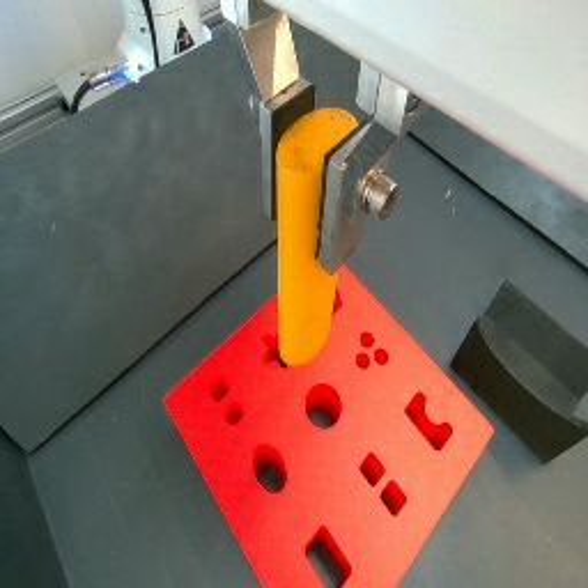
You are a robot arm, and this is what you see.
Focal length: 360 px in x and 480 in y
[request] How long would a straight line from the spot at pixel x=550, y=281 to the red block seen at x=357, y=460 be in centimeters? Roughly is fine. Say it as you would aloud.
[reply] Thirty-five centimetres
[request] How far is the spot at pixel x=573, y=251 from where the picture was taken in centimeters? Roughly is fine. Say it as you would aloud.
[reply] Forty-nine centimetres
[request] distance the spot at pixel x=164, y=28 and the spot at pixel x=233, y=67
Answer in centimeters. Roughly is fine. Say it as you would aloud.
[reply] Sixteen centimetres
